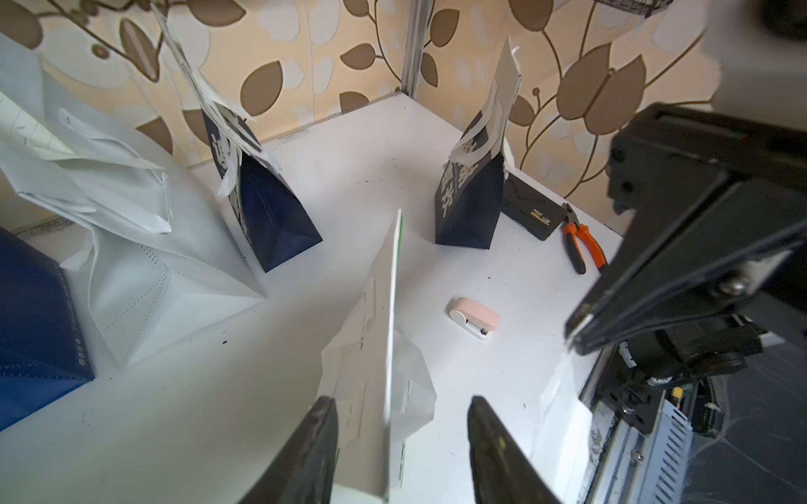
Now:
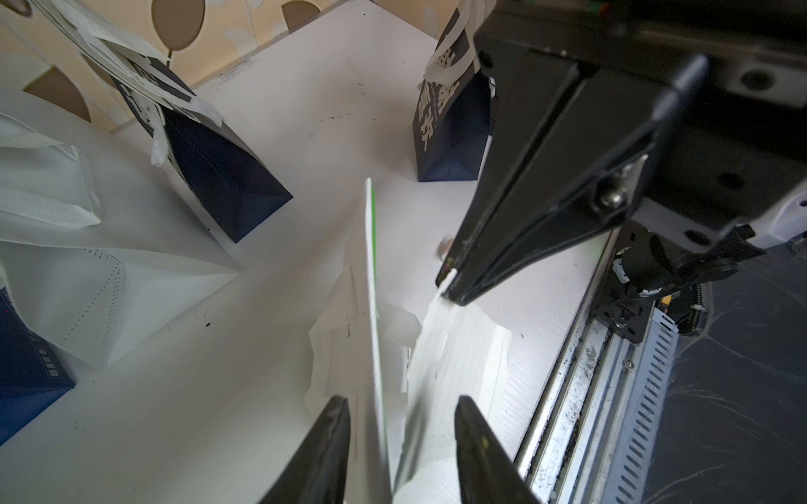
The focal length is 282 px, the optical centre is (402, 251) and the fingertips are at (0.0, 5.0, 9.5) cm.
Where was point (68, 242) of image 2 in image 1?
[146, 241]
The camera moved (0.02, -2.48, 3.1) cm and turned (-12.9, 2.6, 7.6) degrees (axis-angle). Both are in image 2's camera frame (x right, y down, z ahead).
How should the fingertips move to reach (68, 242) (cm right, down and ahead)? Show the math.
Match in image 1: (146, 241)
Lens distortion: small
Without the rotation = (146, 241) rotated by (12.9, -2.6, -7.6) degrees = (113, 212)
Shift in x = 113 - 68 = 45 px
Pixels from centre = 113 - 402 = -289 px
Depth = (focal length · move right - pixels from centre · move ahead) / shift = (282 · 0.02 - (-289) · 3.1) / 45 = (5.64 - (-895.9)) / 45 = 901.54 / 45 = 20.0 cm
Right of the camera = (x - centre x) · depth / focal length = (68 - 402) · 20.0 / 282 = -23.7 cm
Down from the camera = (y - centre y) · depth / focal length = (242 - 251) · 20.0 / 282 = -0.6 cm
Offset = (right, down, depth) - fingertips = (-23.7, -0.6, 20.0) - (0.0, 5.0, 9.5) = (-23.7, -5.6, 10.5) cm
Would closing now pinch that exact spot? no
